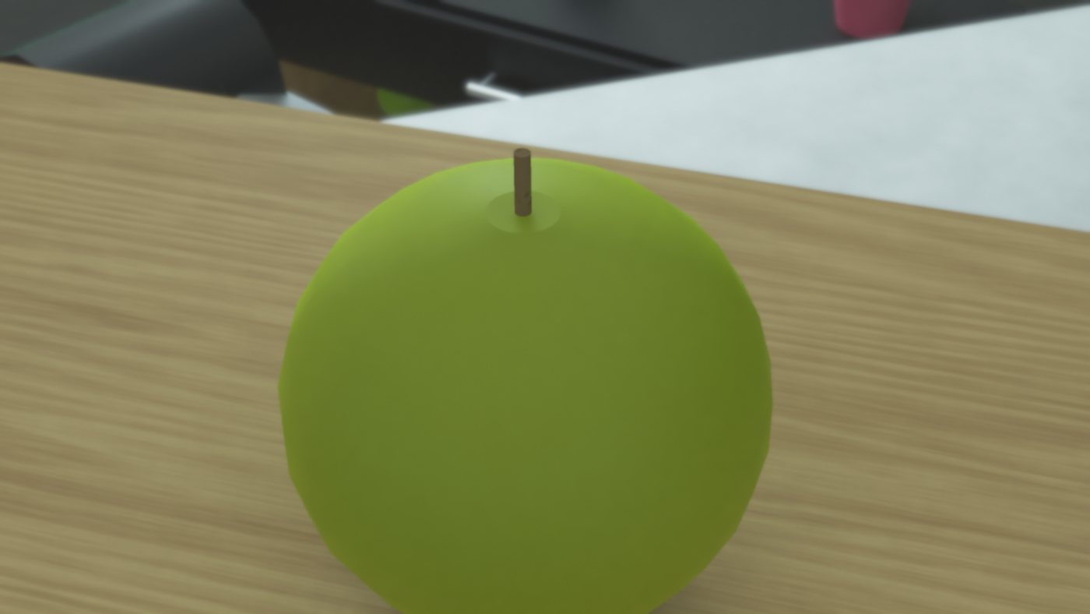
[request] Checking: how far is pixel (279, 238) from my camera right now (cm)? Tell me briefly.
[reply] About 39.8cm.
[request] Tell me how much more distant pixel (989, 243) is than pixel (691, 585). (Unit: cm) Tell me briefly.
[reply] Pixel (989, 243) sits 7.6cm further back.
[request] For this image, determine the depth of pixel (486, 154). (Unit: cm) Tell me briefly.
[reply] Maybe 42.2cm.
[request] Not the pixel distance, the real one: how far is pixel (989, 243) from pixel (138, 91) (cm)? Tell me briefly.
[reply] Looks like 19.4cm.
